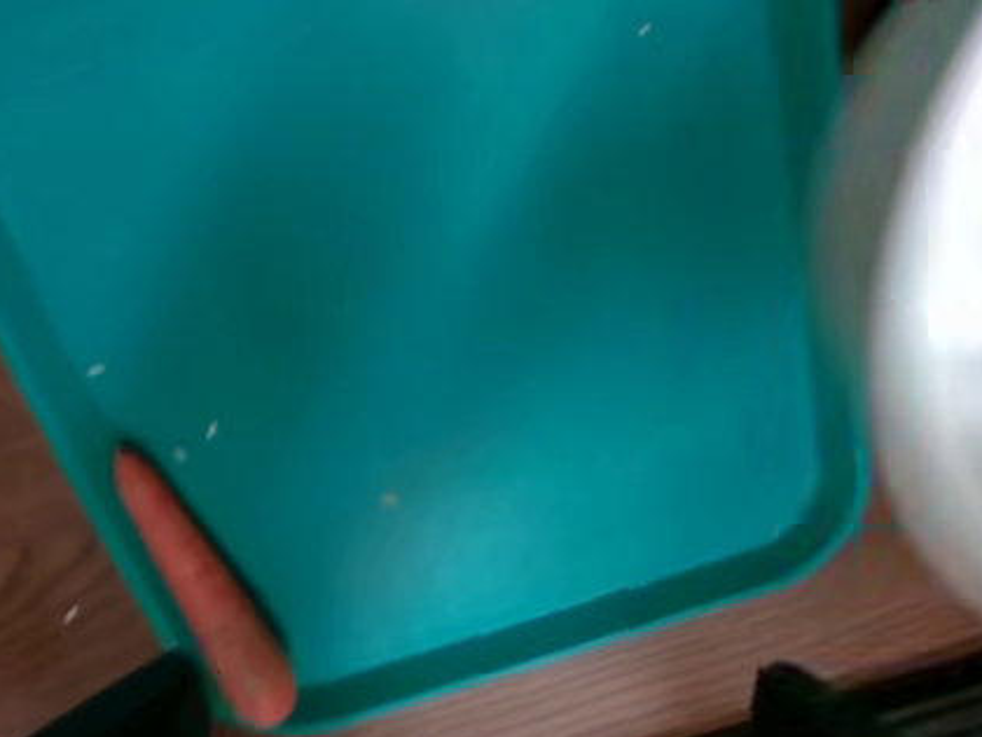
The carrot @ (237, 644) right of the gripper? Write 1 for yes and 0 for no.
0
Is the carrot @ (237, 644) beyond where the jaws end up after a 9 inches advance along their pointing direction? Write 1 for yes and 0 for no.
0
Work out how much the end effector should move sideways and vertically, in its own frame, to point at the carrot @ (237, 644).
left: 3.8 inches, down: 5.5 inches
